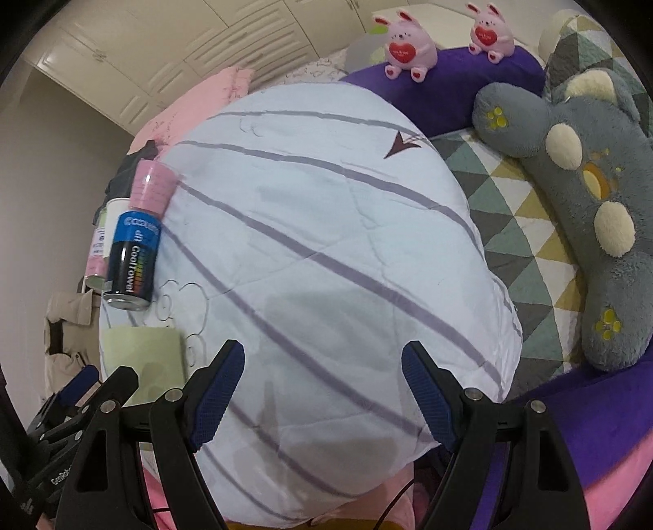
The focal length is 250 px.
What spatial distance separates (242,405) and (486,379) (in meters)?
0.173

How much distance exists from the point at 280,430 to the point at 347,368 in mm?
65

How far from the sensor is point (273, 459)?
0.141 m

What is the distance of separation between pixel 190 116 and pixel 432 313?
1.209m

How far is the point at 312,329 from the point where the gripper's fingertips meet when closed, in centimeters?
2.9

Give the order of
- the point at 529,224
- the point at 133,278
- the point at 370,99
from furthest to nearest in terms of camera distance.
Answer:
the point at 529,224 > the point at 133,278 > the point at 370,99

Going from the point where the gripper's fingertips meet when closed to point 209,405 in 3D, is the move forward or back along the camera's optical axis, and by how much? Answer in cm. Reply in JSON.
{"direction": "back", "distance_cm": 5.7}

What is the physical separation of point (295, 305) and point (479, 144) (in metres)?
0.596

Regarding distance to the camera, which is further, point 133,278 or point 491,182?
point 491,182

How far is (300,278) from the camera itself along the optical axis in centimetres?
17.1

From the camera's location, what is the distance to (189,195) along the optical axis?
0.273 m

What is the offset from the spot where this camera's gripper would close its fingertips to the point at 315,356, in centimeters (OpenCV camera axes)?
(-0.5, 1.0, 2.2)

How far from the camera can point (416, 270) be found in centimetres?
14.2

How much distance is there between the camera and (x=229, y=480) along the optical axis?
14.6 centimetres

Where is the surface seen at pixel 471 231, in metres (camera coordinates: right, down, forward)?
(0.101, -0.033, 0.147)

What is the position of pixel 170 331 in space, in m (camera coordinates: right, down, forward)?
(-0.131, 0.044, 0.186)

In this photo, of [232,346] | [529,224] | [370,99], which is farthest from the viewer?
[529,224]

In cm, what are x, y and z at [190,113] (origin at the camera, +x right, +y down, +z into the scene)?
(-59.8, -75.4, 84.1)

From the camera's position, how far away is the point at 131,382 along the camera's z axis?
0.380 ft

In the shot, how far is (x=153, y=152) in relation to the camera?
829 millimetres

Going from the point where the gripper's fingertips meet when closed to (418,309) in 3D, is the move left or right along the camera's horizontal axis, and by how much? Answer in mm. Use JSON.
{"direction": "right", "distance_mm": 54}

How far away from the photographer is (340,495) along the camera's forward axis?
12.1 cm

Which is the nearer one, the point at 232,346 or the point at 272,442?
the point at 232,346

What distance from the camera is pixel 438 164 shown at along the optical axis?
160 mm

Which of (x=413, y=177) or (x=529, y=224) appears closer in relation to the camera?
(x=413, y=177)

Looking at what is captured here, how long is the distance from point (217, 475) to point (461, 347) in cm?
21.3

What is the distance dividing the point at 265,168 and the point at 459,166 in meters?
0.463
